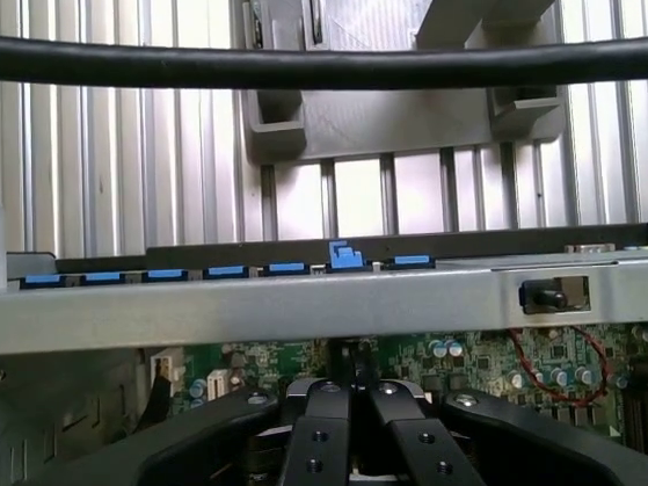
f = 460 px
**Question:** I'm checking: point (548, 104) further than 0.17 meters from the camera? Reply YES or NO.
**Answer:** YES

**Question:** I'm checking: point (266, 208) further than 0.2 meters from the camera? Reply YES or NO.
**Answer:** YES

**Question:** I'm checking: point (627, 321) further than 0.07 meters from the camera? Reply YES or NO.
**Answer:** YES

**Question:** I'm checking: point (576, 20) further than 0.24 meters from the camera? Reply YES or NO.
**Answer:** YES

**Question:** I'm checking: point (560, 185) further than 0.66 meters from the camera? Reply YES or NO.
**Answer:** NO

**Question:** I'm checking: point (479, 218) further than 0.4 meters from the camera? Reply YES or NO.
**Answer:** NO

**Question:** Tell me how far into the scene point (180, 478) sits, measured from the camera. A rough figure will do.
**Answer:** 0.09 meters

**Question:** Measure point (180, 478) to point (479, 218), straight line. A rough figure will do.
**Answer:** 0.26 meters

